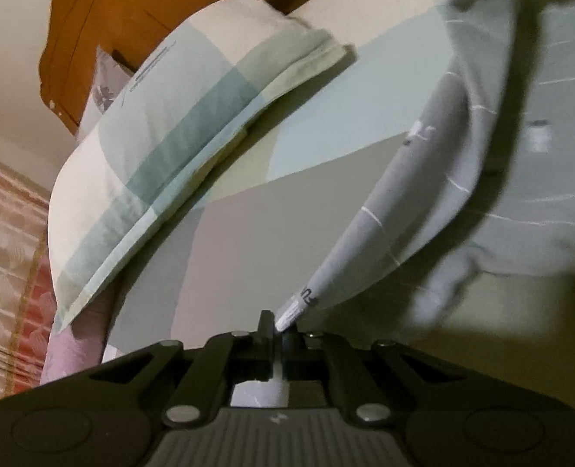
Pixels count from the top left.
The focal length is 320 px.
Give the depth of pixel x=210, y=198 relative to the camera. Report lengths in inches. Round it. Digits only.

18

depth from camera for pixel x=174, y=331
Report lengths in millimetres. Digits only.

387

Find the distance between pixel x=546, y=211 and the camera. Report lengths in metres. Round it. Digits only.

0.14

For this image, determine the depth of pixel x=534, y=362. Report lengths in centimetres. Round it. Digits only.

12

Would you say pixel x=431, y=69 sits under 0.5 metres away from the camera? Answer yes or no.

yes

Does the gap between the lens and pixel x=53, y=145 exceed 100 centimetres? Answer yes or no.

yes

